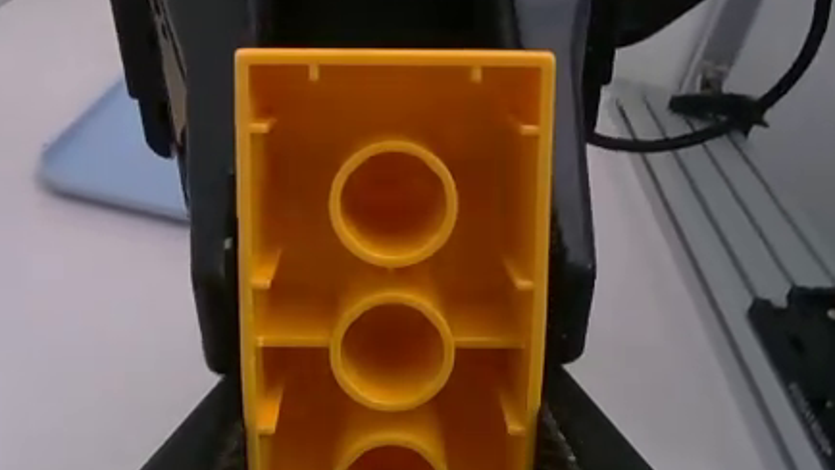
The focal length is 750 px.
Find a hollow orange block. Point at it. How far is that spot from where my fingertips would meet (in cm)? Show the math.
Where the fingertips would meet: pixel (391, 405), depth: about 9.5 cm
Hollow orange block: pixel (395, 168), depth: about 8.2 cm
Forward = object depth - fingertip depth = 8.2 - 9.5 = -1.3 cm
Right of the fingertips: about 0.0 cm
Down from the fingertips: about -3.1 cm
Total distance = sqrt(forward^2 + right^2 + down^2) = sqrt((-1.3)^2 + 0.0^2 + (-3.1)^2) = 3.4 cm
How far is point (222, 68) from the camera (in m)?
0.095
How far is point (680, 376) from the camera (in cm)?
49.7
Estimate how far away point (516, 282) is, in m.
0.081
